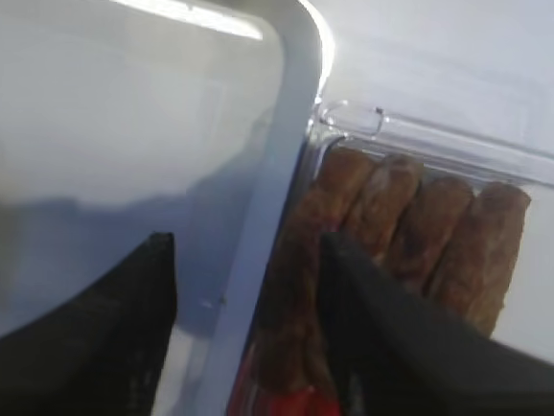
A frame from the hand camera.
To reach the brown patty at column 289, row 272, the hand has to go right.
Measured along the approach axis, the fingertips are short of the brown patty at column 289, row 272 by 1.9 cm.
